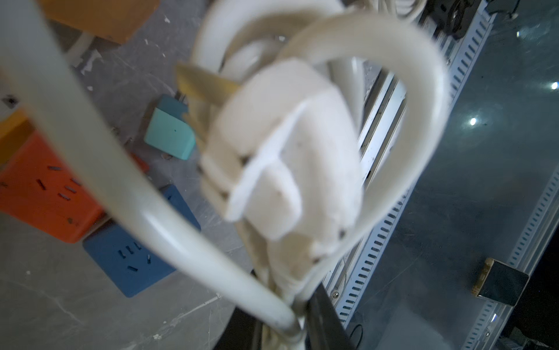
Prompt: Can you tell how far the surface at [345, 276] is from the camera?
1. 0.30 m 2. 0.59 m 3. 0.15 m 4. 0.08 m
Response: 1.

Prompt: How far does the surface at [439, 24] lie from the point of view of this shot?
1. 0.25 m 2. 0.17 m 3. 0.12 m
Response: 1.

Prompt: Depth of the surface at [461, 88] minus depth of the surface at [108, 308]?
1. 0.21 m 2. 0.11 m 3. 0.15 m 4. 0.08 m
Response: 4.

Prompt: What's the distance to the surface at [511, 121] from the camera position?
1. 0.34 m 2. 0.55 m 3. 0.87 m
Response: 1.

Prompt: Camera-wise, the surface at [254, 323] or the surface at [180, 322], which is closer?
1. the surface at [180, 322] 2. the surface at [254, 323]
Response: 2.

